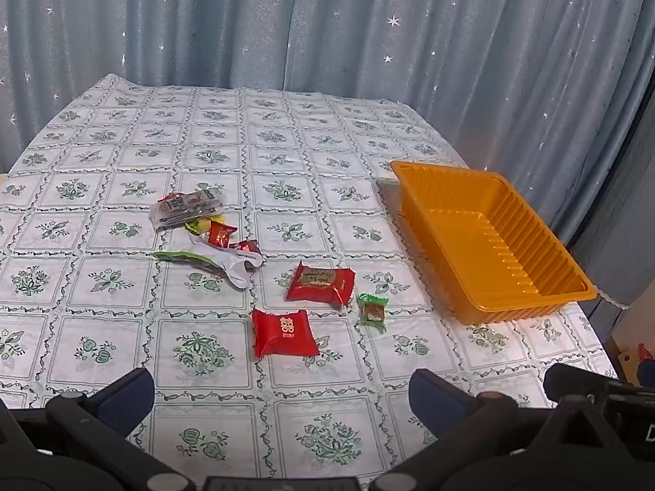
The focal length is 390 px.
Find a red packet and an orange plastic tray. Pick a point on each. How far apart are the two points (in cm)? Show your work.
Red packet: pixel (279, 334), depth ≈ 33.6 cm
Orange plastic tray: pixel (500, 263), depth ≈ 49.0 cm
Difference in the image plane ≈ 31.7 cm
Depth difference = 49.0 - 33.6 = 15.4 cm
Straight-line distance = sqrt(difference in the image plane^2 + depth difference^2) = sqrt(31.7^2 + 15.4^2) = 35.2 cm
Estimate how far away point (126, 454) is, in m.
0.068
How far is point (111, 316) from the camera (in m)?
0.356
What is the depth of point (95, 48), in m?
0.741
